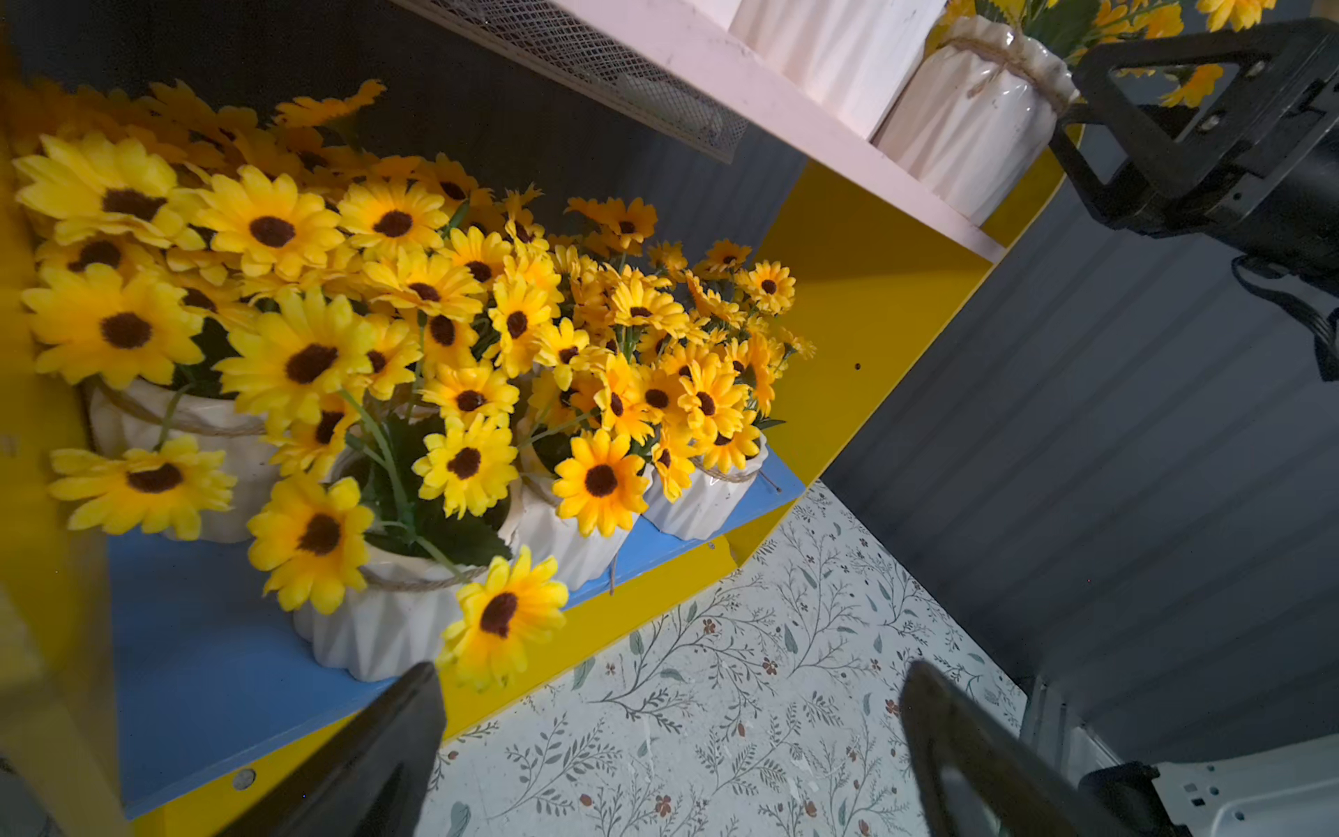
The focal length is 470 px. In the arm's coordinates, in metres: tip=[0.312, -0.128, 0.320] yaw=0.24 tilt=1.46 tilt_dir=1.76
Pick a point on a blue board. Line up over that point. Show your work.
Blue board: at (225, 690)
Spot straight below the gripper: below the image
Offset right in the image ≈ -0.123 m
Offset up in the image ≈ 0.049 m
Image right, in the arm's axes = (cos(yaw), sin(yaw)) = (cos(0.24), sin(0.24)) = (0.971, 0.238)
Image up, in the arm's axes = (-sin(yaw), cos(yaw)) = (-0.238, 0.971)
Move = offset right · image right + offset up · image up = -0.123 · (0.971, 0.238) + 0.049 · (-0.238, 0.971) = (-0.131, 0.018) m
Goal = tip + move = (0.312, -0.128) + (-0.131, 0.018) = (0.181, -0.110) m
Distance to move = √((-0.131)² + 0.018²) = 0.132 m
Lined up before moving (within 0.02 m)? 0.132 ≥ 0.02, so no
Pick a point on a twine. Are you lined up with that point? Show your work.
Twine: at (146, 413)
Spot straight below the gripper: below the image
Offset right in the image ≈ -0.181 m
Offset up in the image ≈ 0.098 m
Image right, in the arm's axes = (cos(yaw), sin(yaw)) = (cos(0.24), sin(0.24)) = (0.971, 0.238)
Image up, in the arm's axes = (-sin(yaw), cos(yaw)) = (-0.238, 0.971)
Move = offset right · image right + offset up · image up = -0.181 · (0.971, 0.238) + 0.098 · (-0.238, 0.971) = (-0.199, 0.052) m
Goal = tip + move = (0.312, -0.128) + (-0.199, 0.052) = (0.113, -0.076) m
Distance to move = √((-0.199)² + 0.052²) = 0.206 m
Lined up (within 0.02 m)? 0.206 ≥ 0.02, so no
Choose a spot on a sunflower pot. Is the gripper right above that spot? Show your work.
Sunflower pot: at (969, 126)
Spot straight below the gripper: below the image
Offset right in the image ≈ 0.125 m
Offset up in the image ≈ 0.262 m
Image right, in the arm's axes = (cos(yaw), sin(yaw)) = (cos(0.24), sin(0.24)) = (0.971, 0.238)
Image up, in the arm's axes = (-sin(yaw), cos(yaw)) = (-0.238, 0.971)
Move = offset right · image right + offset up · image up = 0.125 · (0.971, 0.238) + 0.262 · (-0.238, 0.971) = (0.059, 0.284) m
Goal = tip + move = (0.312, -0.128) + (0.059, 0.284) = (0.371, 0.156) m
Distance to move = √(0.059² + 0.284²) = 0.290 m
Lined up (within 0.02 m)? 0.290 ≥ 0.02, so no
